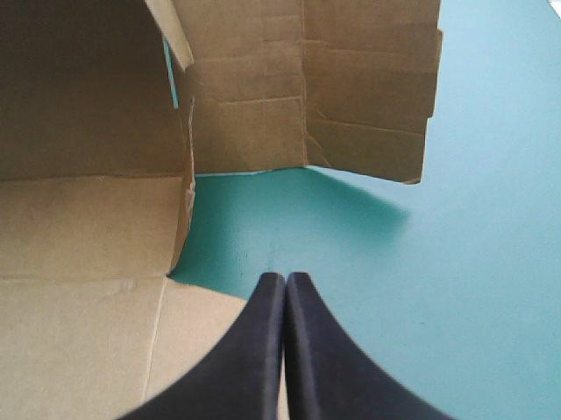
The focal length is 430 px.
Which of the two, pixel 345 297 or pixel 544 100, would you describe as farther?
pixel 544 100

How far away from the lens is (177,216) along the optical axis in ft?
1.110

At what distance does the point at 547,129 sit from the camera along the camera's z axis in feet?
1.251

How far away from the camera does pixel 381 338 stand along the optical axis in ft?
0.903

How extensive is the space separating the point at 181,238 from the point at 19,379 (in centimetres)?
12.9

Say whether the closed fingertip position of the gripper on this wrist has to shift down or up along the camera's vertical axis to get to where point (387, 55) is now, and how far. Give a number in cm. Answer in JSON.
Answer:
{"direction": "up", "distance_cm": 11.7}

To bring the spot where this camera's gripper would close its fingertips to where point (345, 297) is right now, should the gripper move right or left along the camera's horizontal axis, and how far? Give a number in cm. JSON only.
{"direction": "right", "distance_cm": 4.3}

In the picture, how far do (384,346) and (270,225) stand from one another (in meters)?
0.117

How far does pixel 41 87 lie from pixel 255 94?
14.7cm

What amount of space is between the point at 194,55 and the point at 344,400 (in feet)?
0.880

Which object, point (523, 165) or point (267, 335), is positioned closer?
point (267, 335)

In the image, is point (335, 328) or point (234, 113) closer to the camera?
point (335, 328)

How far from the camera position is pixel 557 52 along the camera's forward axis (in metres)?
0.449

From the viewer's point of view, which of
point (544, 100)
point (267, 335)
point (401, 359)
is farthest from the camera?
point (544, 100)

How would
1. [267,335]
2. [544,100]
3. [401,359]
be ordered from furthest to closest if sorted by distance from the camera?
[544,100]
[401,359]
[267,335]

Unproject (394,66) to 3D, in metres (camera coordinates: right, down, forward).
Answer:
(0.073, -0.079, 0.277)

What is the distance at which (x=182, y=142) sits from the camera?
343 mm

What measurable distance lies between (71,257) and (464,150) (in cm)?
32.3

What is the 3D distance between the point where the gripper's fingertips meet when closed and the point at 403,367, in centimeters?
17.6

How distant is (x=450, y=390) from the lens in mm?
255

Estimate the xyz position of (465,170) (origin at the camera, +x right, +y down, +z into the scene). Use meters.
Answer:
(0.152, -0.016, 0.357)

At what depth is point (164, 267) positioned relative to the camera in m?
0.310

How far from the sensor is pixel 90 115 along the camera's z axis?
32.1 centimetres

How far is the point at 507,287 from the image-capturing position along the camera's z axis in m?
0.293

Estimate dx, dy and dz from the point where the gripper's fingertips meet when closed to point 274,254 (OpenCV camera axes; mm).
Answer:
(-5, 15, 193)

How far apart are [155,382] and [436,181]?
0.826ft

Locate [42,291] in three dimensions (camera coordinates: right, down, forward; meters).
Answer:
(-0.163, 0.070, 0.300)
